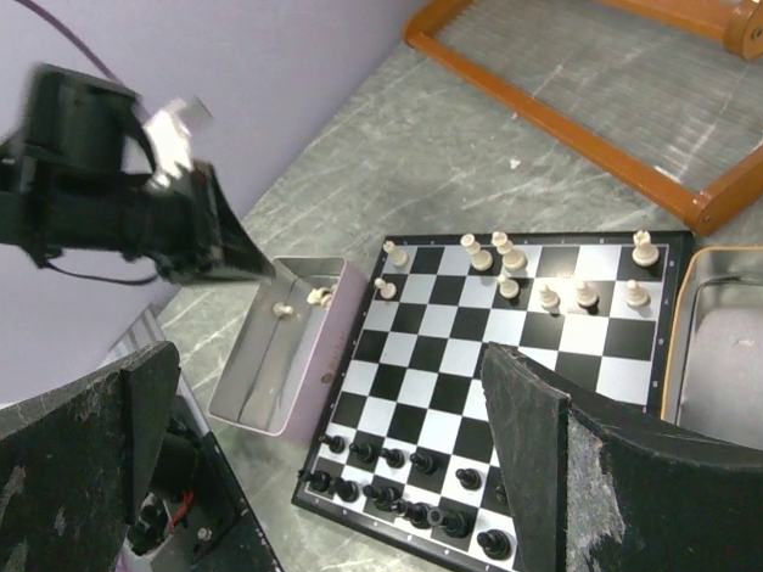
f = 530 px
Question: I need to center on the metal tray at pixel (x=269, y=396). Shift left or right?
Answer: The answer is left.

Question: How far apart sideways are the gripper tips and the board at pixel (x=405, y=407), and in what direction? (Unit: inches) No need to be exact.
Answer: I'd say 2 inches right.

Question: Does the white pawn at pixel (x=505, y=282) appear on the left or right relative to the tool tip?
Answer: I'm going with right.

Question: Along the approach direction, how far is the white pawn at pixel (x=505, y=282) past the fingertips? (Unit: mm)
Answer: Looks like 214 millimetres.

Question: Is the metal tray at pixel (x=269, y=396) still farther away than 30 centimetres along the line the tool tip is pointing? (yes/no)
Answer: no

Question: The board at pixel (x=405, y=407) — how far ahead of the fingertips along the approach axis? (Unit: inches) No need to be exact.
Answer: 5 inches or so.

